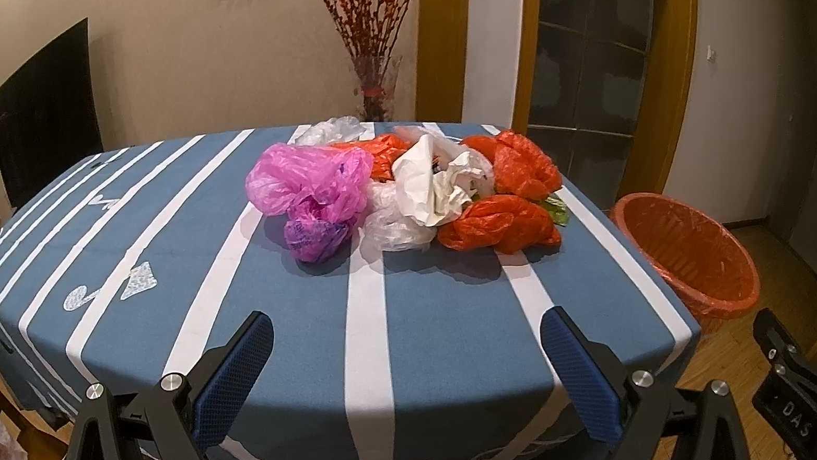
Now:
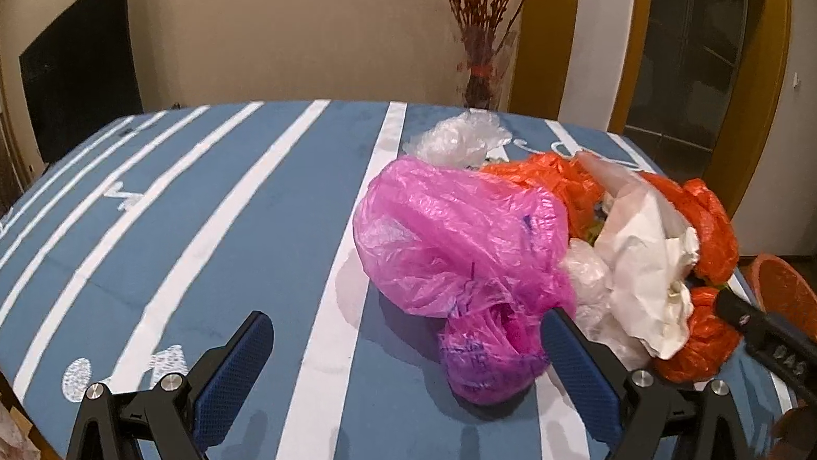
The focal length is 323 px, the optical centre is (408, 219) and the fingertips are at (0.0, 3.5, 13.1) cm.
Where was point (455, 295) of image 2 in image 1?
[290, 201]
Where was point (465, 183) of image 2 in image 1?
[310, 151]
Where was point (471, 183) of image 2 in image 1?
[313, 151]
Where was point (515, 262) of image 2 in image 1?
[320, 178]
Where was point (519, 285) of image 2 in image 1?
[320, 188]
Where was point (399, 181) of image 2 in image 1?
[270, 155]
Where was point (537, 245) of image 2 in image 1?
[344, 175]
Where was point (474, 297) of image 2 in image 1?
[297, 198]
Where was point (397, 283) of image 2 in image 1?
[263, 201]
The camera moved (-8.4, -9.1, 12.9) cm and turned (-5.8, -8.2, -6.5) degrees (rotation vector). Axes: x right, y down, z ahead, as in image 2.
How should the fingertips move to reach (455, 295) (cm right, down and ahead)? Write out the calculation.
Match in image 1: (290, 201)
Lens distortion: small
Corrected for the turn = (290, 201) rotated by (5.8, 8.2, 6.5) degrees = (343, 159)
Shift in y = 159 − 295 = -136 px
Pixels from centre = 159 − 219 = -60 px
Depth = (focal length × move down − pixels from centre × move ahead) / shift = (323 × (-9.1) − (-60) × 12.9) / (-136) = (-2939.3 − (-774)) / (-136) = -2165.3 / (-136) = 15.9 cm
Right of the camera = (x − centre x) × depth / focal length = (455 − 408) × 15.9 / 323 = 2.3 cm
Down from the camera = (y − centre y) × depth / focal length = (295 − 219) × 15.9 / 323 = 3.7 cm
From the fingertips = (right, down, depth) − fingertips = (2.3, 3.7, 15.9) − (0.0, 3.5, 13.1) = (2.3, 0.2, 2.8) cm
Would closing now pinch that exact spot? no
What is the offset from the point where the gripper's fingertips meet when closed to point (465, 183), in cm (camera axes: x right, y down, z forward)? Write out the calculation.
Match in image 1: (310, 151)
Lens distortion: too large to triangulate
Depth by eye ≈ 19.5 cm
Right of the camera = (x − centre x) × depth / focal length = (465 − 408) × 19.5 / 323 = 3.4 cm
Down from the camera = (y − centre y) × depth / focal length = (183 − 219) × 19.5 / 323 = -2.2 cm
From the fingertips = (right, down, depth) − fingertips = (3.4, -2.2, 19.5) − (0.0, 3.5, 13.1) = (3.4, -5.7, 6.4) cm
Would closing now pinch that exact spot? no
